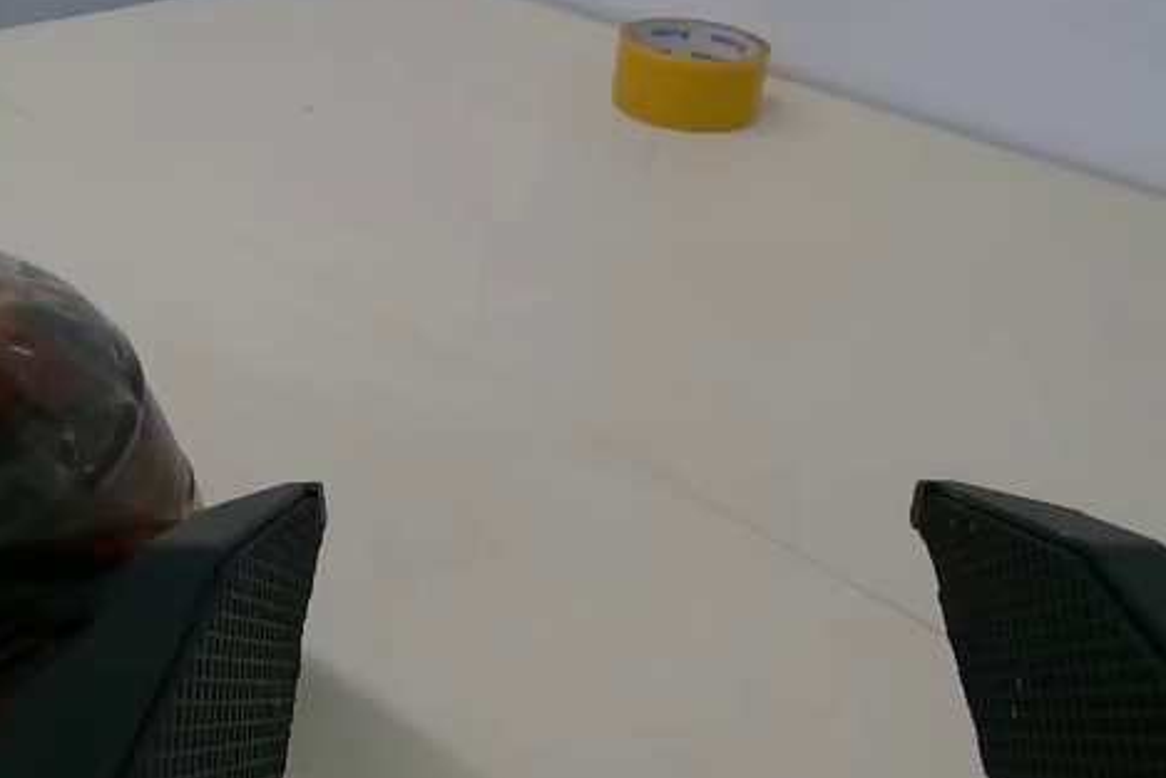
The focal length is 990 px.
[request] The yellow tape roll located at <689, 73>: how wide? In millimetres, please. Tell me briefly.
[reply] The width across the yellow tape roll located at <689, 73> works out to 78 mm.
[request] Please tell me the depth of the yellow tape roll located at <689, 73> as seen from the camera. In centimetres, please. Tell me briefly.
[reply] The yellow tape roll located at <689, 73> lies at roughly 51.8 cm from the camera.
